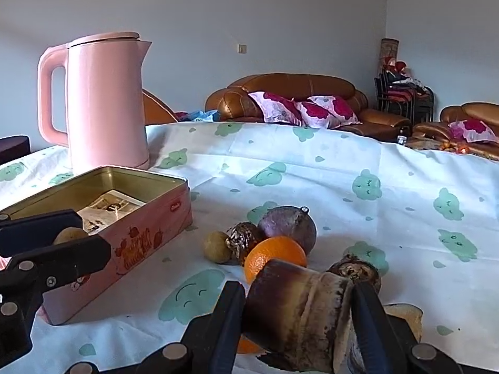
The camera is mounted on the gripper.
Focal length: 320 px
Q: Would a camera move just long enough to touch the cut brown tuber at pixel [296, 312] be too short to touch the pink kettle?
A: yes
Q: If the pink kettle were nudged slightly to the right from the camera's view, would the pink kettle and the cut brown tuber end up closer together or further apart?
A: closer together
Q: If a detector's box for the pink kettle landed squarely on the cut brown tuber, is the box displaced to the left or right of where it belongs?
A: right
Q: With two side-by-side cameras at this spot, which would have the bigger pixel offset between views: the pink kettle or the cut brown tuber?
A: the cut brown tuber
